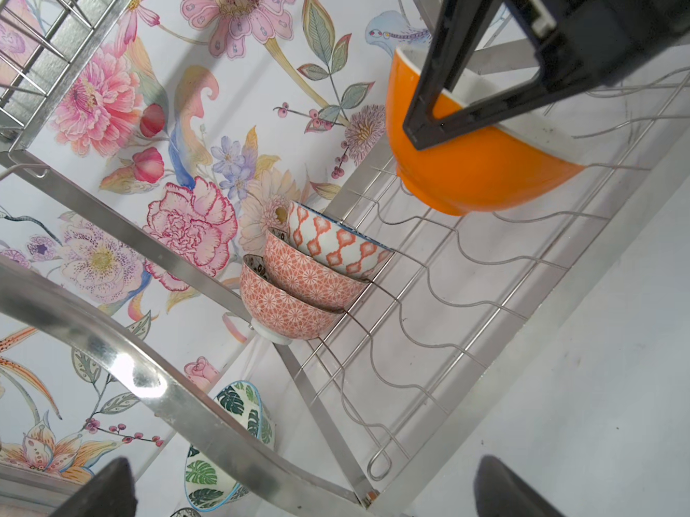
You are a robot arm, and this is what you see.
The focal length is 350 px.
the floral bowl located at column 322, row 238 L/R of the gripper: right
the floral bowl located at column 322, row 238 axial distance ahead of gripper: 22.8 cm
